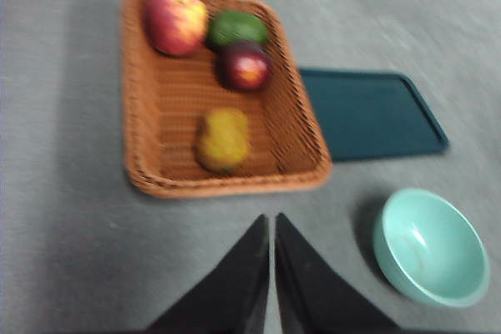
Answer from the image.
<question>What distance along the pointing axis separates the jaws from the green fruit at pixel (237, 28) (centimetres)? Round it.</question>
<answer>about 38 centimeters</answer>
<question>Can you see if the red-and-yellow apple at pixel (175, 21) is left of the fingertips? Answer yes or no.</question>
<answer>yes</answer>
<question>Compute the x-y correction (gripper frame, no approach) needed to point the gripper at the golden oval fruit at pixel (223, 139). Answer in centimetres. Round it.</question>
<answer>left 5 centimeters, then down 6 centimeters</answer>
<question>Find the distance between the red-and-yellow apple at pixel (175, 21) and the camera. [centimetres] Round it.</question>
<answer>about 43 centimeters</answer>
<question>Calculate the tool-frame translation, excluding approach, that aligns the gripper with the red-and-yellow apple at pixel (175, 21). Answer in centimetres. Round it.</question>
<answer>left 11 centimeters, then up 4 centimeters</answer>
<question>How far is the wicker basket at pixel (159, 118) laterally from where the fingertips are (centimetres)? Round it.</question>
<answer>left 12 centimeters</answer>
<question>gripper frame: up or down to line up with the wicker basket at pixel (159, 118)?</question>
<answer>down</answer>
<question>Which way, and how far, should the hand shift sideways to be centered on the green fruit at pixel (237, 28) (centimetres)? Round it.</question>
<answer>left 4 centimeters</answer>
